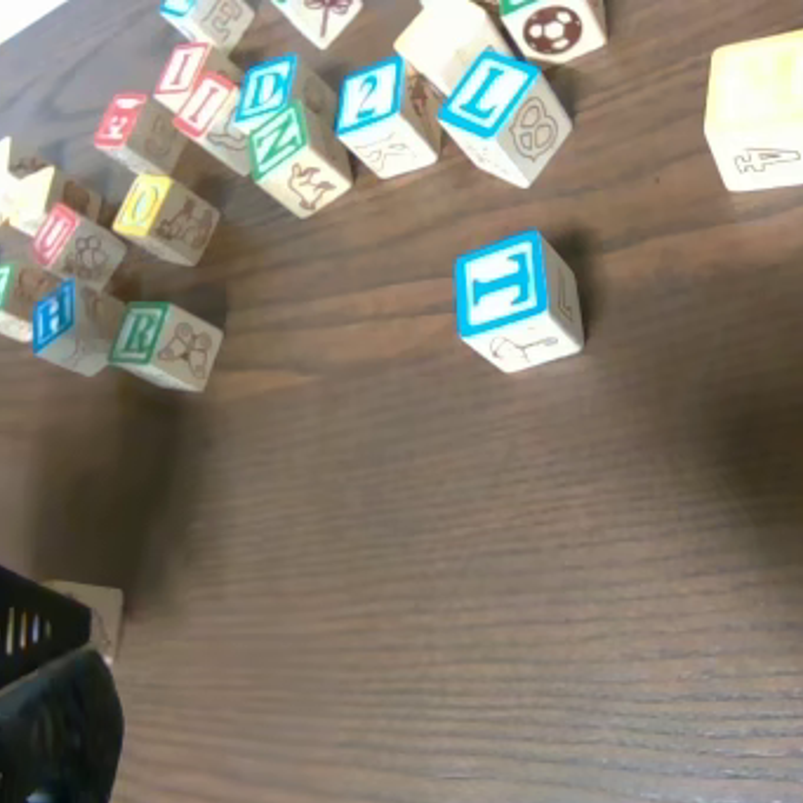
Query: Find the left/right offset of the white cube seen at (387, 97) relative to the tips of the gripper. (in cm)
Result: left: 3.7 cm
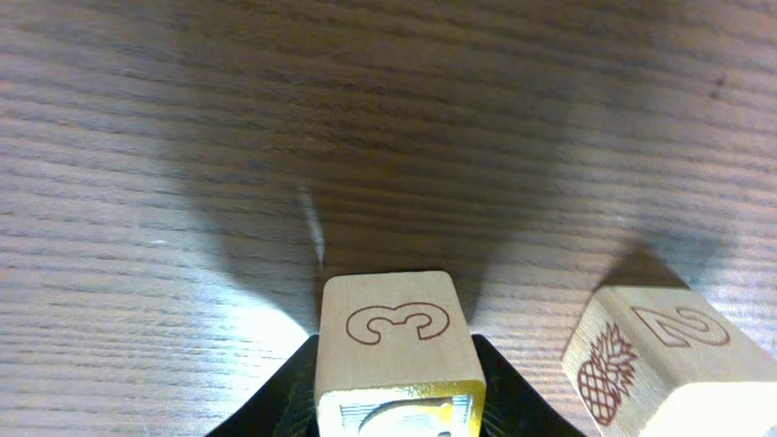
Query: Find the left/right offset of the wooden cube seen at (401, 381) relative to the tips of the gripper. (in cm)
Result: right: 0.3 cm
